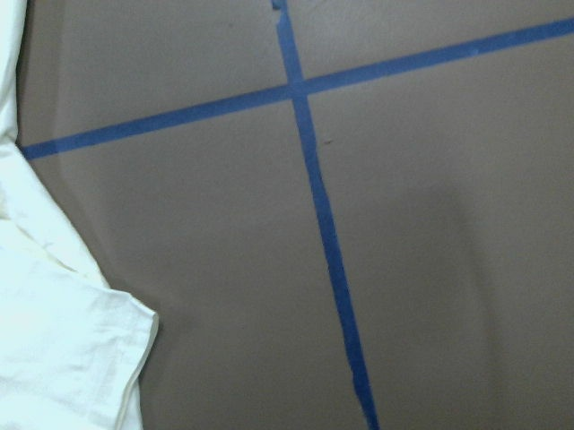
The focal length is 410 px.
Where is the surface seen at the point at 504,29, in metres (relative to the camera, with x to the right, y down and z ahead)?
(0.128, -0.109, 0.244)

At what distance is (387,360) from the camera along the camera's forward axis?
239 millimetres

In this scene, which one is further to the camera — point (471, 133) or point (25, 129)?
point (25, 129)

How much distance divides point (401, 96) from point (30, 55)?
240 mm

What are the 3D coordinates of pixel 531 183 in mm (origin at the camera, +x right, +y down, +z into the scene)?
(140, -18, 238)

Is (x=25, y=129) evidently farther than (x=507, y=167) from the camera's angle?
Yes

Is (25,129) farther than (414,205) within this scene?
Yes

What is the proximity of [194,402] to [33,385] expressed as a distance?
3.96 inches

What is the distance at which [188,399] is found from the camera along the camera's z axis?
0.816 ft

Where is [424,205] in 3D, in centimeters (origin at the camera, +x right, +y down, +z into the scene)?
(8.0, -0.5, 24.3)

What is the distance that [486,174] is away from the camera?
0.790 feet

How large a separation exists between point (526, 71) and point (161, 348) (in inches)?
10.73

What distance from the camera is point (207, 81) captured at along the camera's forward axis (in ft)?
0.853

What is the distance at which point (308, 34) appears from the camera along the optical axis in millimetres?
255

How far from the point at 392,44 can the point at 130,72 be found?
16.5 cm

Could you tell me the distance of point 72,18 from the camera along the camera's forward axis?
10.66 inches

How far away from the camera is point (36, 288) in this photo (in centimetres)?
25.8

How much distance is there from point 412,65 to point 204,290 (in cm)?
18.4

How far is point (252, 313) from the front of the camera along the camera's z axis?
24.9 cm

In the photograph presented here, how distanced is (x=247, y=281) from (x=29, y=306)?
0.453 feet

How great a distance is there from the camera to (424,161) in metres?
0.245
